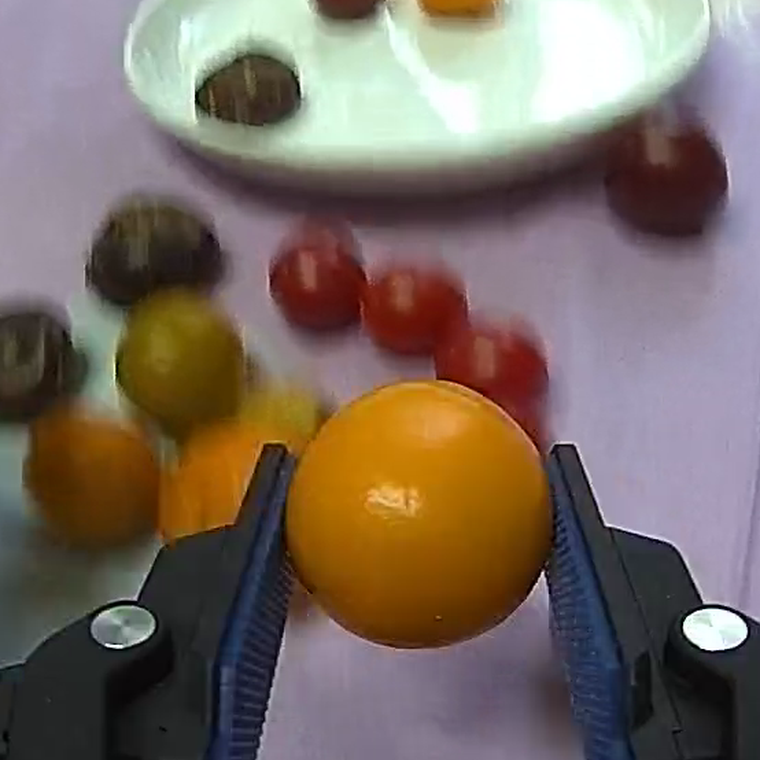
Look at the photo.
- Suppose the dark red fruit at x=668, y=176 stays put and the smooth orange fruit at x=417, y=513 is blown away from it. Would the smooth orange fruit at x=417, y=513 drift to the right in the photo?
= no
- Which direction, right or left in the image, do you nudge the smooth orange fruit at x=417, y=513 to move it nearer the dark red fruit at x=668, y=176?
= right
- Which fits the blank to make this true, farther from or closer to: 'the dark red fruit at x=668, y=176 is ___ the camera than the smooth orange fruit at x=417, y=513'?
= farther from
